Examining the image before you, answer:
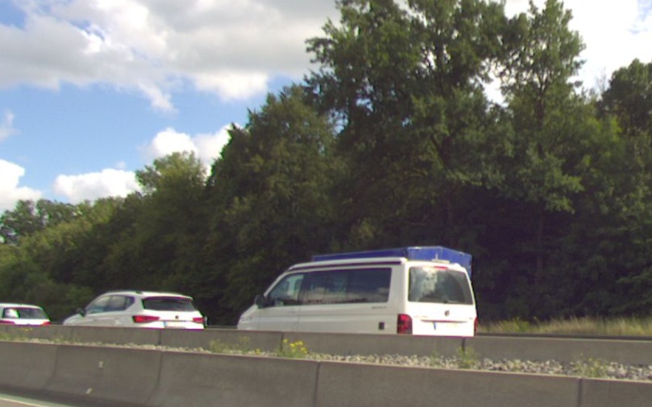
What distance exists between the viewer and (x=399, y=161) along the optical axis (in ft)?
191

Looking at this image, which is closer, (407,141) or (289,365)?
(289,365)

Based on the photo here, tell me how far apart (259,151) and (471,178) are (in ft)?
92.4

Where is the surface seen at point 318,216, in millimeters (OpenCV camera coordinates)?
(-508, 1152, 76612)

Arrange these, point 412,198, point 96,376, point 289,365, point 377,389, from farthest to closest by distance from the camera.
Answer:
point 412,198, point 96,376, point 289,365, point 377,389

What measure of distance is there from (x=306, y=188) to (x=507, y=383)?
68037 millimetres

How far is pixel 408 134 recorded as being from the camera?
4827 cm

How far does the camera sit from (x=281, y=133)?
74.3m

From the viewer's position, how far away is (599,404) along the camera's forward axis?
625cm

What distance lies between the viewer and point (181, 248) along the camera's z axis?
79.3m

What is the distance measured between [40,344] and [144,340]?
2.19 m

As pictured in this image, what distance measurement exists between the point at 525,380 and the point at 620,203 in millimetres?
44260

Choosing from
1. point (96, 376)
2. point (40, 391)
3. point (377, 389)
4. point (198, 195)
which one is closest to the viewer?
point (377, 389)

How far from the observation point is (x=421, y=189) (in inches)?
2402

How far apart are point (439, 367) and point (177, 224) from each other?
75.4 metres

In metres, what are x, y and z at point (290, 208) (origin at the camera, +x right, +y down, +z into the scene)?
(-2.87, 0.46, 75.15)

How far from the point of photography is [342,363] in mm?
8858

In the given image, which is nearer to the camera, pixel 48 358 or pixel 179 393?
pixel 179 393

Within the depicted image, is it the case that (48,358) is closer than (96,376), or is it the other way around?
(96,376)

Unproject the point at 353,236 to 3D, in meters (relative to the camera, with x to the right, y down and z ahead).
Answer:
(2.13, 2.39, 62.20)

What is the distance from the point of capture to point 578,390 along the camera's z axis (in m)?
6.41

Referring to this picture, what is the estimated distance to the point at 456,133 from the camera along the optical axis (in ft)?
177

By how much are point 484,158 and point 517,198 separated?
4.10 meters
